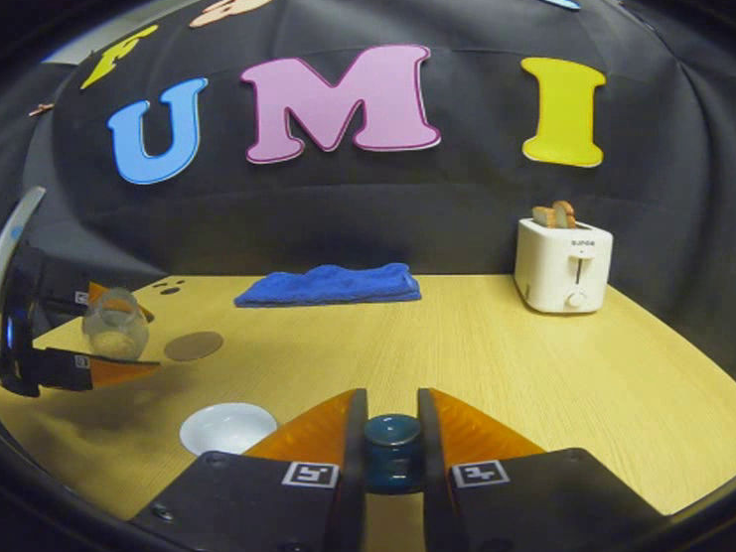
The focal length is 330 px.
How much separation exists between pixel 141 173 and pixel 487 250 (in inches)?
33.76

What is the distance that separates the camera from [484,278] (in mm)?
622

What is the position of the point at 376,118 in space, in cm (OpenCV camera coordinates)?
(1.2, -33.0, 52.2)

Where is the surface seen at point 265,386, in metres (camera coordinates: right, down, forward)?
(-0.122, 0.146, 0.340)

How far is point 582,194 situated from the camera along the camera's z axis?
49.8cm

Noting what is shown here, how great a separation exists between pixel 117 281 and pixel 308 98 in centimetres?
85.7

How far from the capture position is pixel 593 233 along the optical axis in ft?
1.21

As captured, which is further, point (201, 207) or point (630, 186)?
point (201, 207)

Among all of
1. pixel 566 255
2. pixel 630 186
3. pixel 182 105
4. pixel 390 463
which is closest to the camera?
pixel 390 463

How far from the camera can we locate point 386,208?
1.980 feet

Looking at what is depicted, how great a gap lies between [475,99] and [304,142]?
1.107ft

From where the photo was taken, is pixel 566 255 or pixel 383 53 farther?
pixel 383 53

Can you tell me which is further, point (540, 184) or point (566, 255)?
point (540, 184)

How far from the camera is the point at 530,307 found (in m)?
0.47

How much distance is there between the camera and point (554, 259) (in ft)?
1.31

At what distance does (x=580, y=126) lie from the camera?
1.439ft

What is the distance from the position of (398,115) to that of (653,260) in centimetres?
65.9

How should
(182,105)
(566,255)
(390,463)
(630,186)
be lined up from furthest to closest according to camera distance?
(182,105) → (630,186) → (566,255) → (390,463)

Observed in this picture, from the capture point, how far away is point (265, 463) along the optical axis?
71 millimetres

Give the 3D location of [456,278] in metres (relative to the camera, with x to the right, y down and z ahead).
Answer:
(0.182, 0.006, 0.636)

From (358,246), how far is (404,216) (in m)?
0.12

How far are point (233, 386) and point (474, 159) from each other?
56.5 centimetres

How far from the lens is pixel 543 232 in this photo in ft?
1.34
